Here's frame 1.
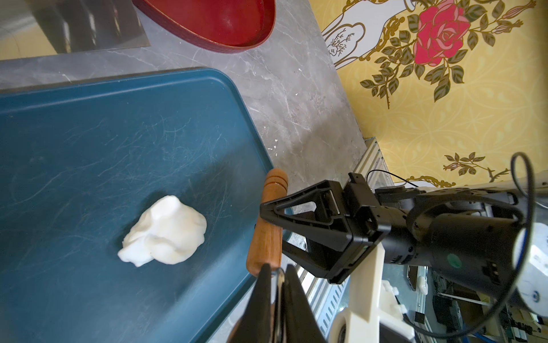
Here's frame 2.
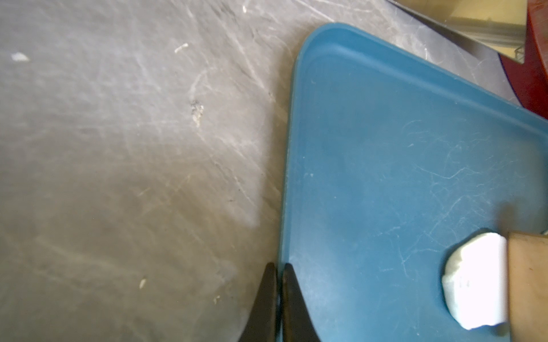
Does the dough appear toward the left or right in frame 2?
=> right
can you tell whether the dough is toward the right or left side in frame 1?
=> left
